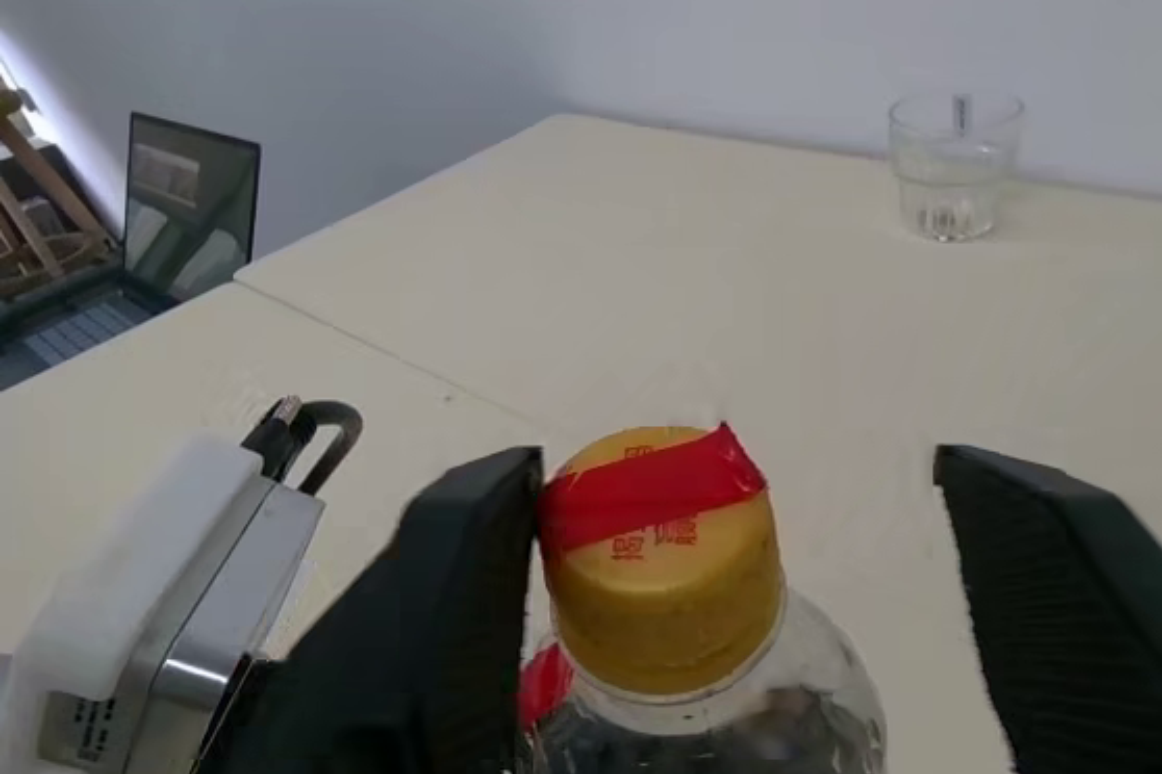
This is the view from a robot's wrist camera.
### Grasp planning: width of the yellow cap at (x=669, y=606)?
Around 0.028 meters, I'd say.

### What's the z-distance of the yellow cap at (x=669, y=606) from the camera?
About 0.089 meters.

